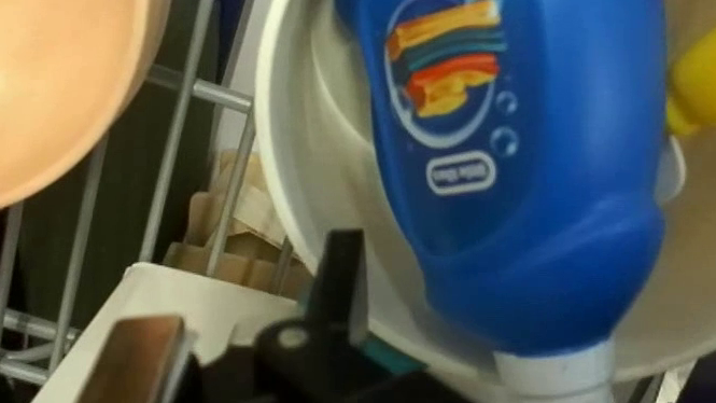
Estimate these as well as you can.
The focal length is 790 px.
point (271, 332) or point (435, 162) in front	point (271, 332)
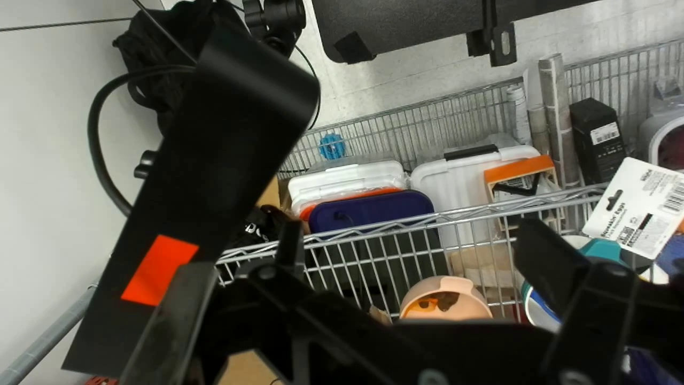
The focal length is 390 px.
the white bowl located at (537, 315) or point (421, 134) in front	the white bowl located at (537, 315)
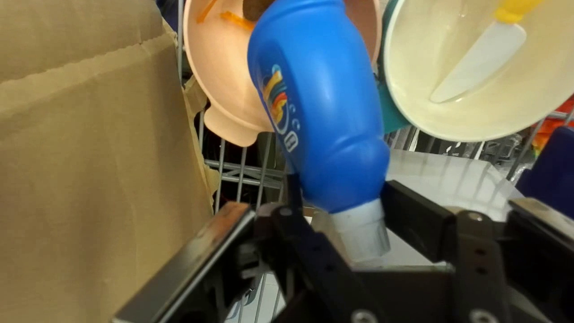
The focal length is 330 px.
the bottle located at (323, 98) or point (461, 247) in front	point (461, 247)
